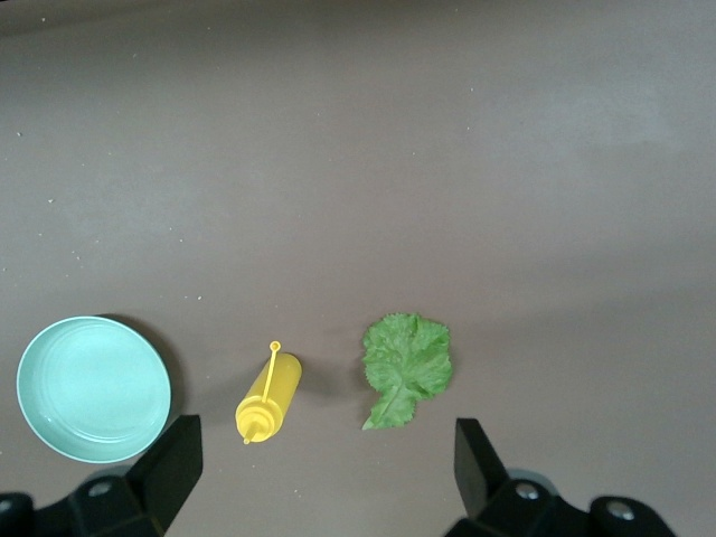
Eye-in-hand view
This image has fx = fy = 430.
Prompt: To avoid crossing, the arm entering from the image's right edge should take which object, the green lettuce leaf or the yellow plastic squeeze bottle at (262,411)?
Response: The green lettuce leaf.

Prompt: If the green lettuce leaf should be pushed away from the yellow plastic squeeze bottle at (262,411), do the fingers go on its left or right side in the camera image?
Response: Left.

